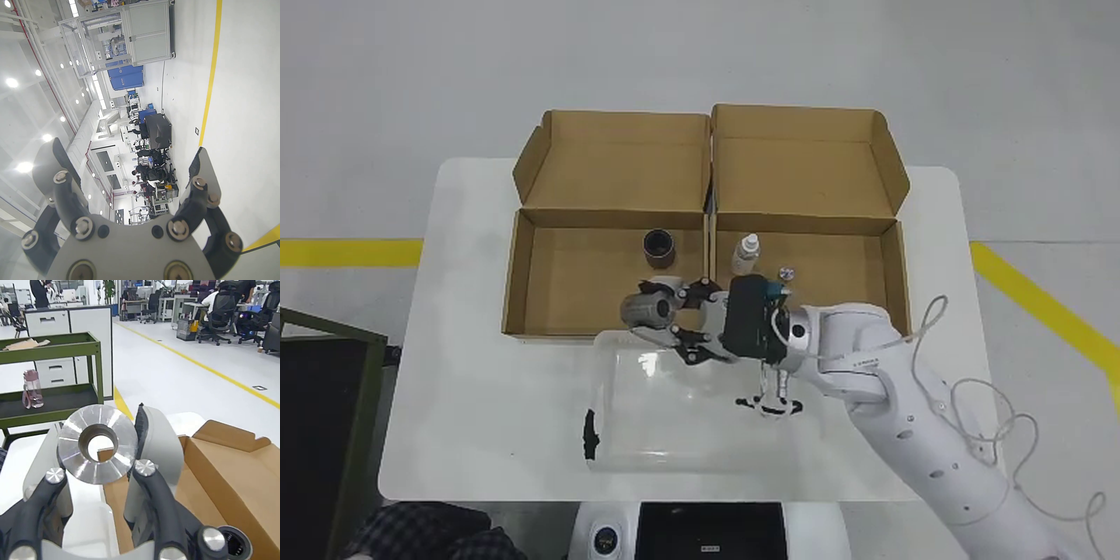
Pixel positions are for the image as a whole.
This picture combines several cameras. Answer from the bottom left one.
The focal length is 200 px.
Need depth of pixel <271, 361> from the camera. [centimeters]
around 320.1 cm
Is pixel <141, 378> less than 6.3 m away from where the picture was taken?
yes
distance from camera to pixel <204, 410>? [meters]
around 1.924 m
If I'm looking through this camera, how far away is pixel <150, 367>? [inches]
around 113.5 in
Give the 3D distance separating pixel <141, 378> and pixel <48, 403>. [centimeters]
around 158.9 cm
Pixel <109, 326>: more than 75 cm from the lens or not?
yes
